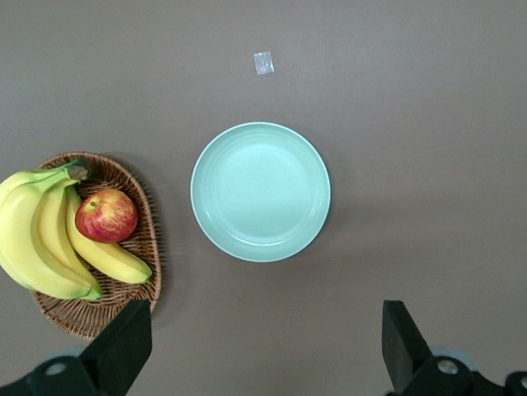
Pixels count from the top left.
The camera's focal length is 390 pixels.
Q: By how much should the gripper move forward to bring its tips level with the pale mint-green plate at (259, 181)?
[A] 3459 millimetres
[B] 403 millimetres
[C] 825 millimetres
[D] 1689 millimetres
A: B
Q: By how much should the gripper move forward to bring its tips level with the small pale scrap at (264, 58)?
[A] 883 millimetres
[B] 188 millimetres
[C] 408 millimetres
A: C
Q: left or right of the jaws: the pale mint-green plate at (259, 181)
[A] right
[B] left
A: B
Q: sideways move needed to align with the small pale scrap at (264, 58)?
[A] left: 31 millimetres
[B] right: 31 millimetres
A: A
